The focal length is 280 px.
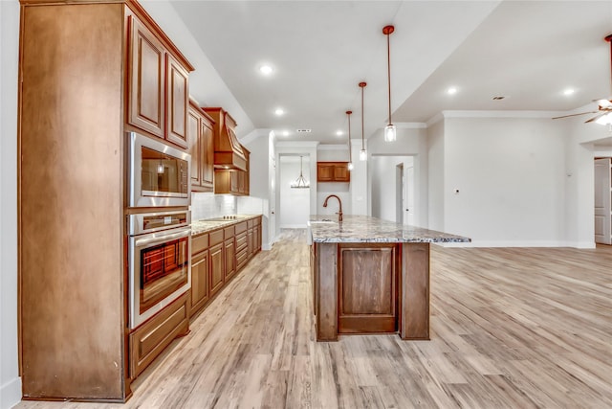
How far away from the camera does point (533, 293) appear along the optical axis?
3.32m

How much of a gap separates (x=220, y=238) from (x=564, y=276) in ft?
15.9

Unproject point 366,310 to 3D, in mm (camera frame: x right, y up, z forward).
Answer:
(519, -906, 2363)

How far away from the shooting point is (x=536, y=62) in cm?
387

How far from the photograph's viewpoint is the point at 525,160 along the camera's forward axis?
6125 mm

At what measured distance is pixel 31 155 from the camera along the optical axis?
1.55 metres

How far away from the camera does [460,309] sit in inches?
114

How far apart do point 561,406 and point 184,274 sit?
2530mm

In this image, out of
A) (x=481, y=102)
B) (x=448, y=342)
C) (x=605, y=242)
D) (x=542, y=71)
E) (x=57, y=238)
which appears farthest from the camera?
(x=605, y=242)

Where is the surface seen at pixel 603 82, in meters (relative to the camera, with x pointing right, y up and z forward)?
(4.82, 1.96, 4.48)

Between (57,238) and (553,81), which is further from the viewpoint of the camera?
(553,81)

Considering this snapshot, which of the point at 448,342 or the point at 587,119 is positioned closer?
the point at 448,342

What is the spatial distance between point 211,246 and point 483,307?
9.85ft

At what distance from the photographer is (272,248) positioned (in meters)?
6.59

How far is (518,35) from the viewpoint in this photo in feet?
10.5

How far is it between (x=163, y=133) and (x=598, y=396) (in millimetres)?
3172

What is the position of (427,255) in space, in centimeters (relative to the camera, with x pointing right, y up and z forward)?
(99, -41, 226)

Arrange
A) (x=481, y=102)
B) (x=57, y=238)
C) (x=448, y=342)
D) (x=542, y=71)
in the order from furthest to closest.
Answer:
(x=481, y=102), (x=542, y=71), (x=448, y=342), (x=57, y=238)

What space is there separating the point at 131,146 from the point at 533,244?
7.65 m

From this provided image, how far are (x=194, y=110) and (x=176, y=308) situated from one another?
229cm

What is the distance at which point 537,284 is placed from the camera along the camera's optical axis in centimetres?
363

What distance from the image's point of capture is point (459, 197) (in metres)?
6.12

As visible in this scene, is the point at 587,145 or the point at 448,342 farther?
the point at 587,145
